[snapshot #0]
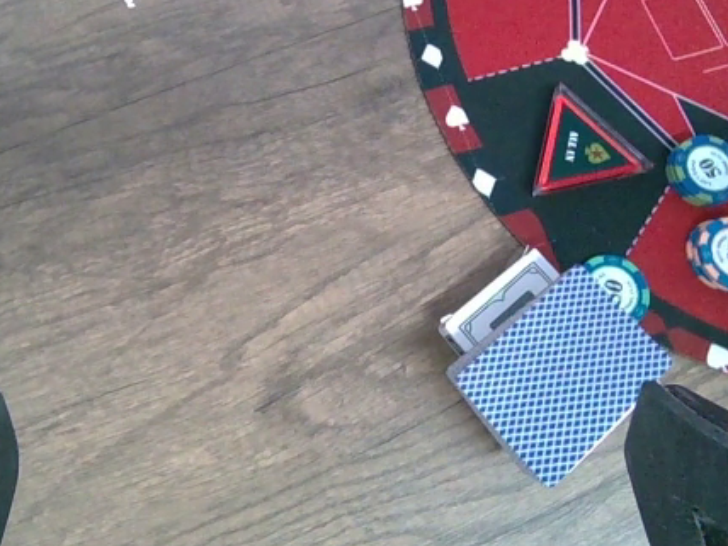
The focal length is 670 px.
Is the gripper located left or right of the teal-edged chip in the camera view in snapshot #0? Left
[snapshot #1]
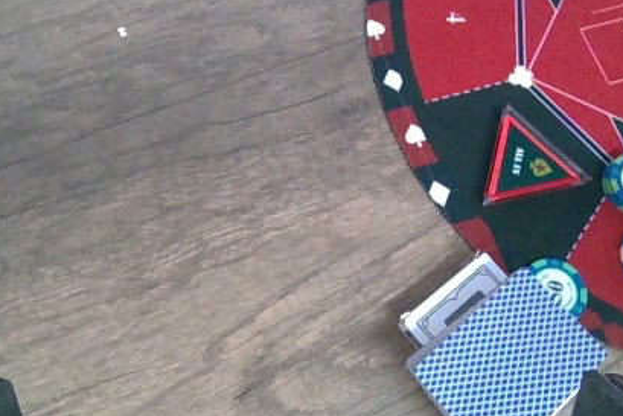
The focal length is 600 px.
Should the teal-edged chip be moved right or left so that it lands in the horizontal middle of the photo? Left
